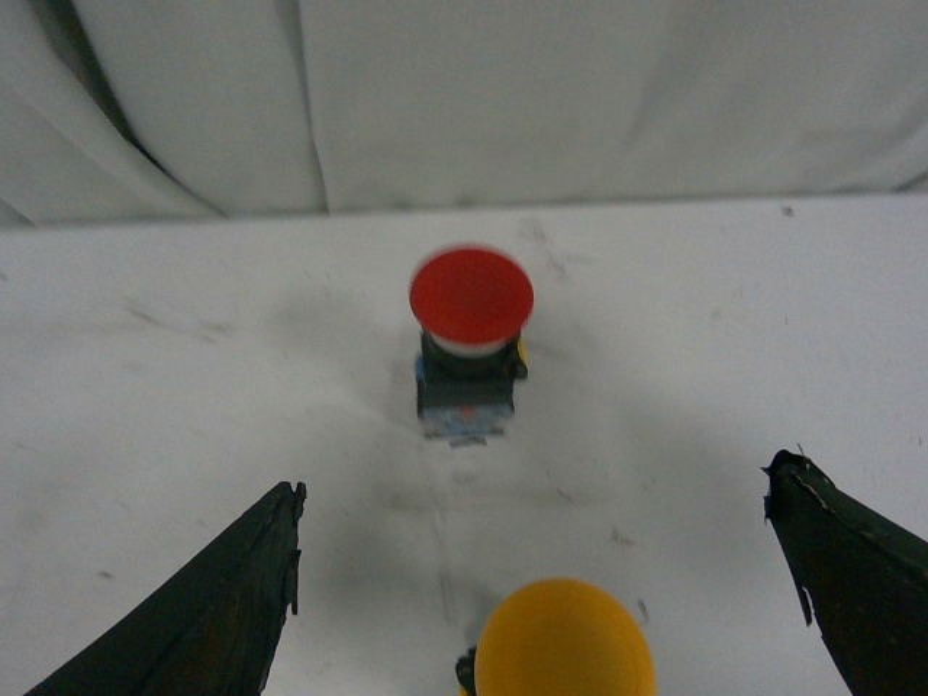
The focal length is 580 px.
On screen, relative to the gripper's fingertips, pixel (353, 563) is lower.
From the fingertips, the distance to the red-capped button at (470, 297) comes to 8.5 centimetres.
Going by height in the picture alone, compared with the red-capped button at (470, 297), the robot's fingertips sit lower.
